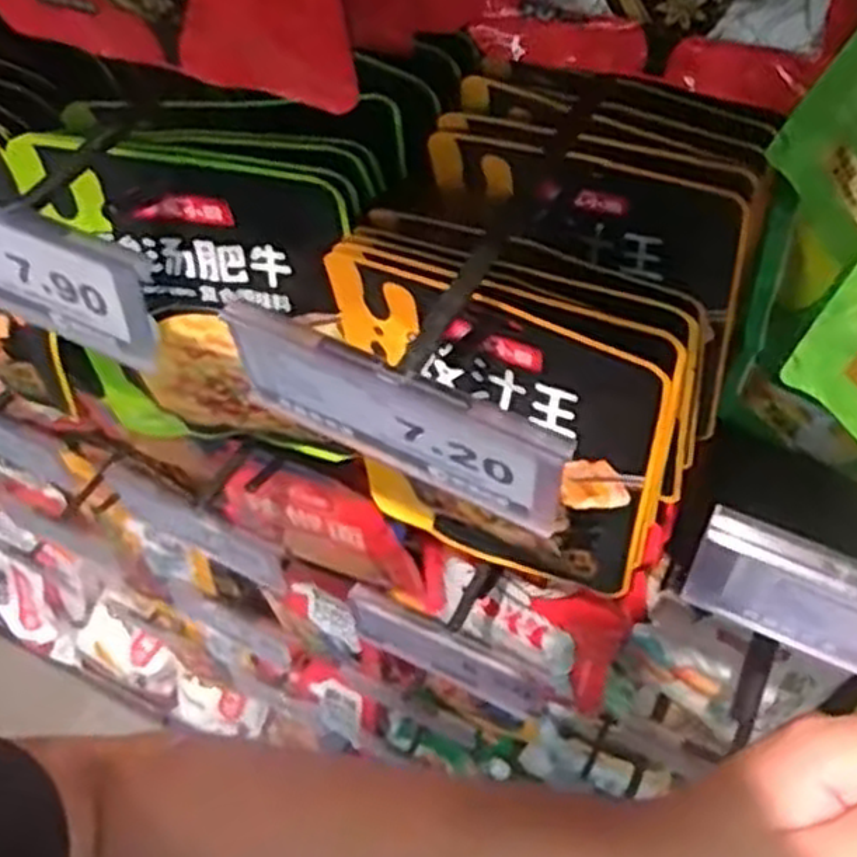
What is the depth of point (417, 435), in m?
0.26
